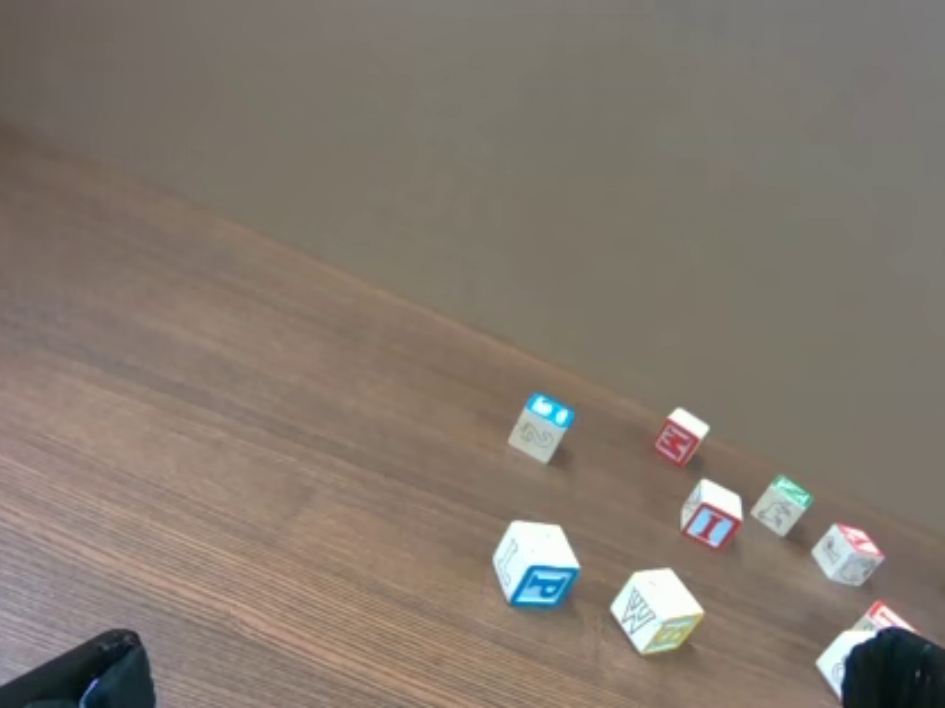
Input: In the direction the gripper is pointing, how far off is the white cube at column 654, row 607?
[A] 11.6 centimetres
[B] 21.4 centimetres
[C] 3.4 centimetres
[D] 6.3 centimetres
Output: B
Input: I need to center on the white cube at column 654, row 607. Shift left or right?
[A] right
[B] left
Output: A
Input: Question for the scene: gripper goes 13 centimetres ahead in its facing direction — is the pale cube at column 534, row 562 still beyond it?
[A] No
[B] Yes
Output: B
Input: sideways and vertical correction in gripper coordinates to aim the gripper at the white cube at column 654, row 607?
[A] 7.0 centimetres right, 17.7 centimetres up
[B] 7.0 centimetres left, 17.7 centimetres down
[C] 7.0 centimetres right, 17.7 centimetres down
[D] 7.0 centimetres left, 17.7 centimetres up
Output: C
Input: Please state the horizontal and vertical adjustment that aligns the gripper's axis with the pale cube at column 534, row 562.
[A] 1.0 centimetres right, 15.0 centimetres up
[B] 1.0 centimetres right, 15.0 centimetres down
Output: B
